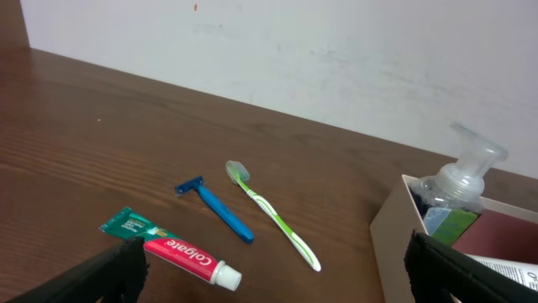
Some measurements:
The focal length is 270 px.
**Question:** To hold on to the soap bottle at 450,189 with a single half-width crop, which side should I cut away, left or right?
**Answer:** Left

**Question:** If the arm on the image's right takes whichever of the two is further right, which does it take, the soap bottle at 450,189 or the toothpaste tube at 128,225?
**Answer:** The soap bottle

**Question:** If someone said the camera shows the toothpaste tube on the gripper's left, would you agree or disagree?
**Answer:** Agree

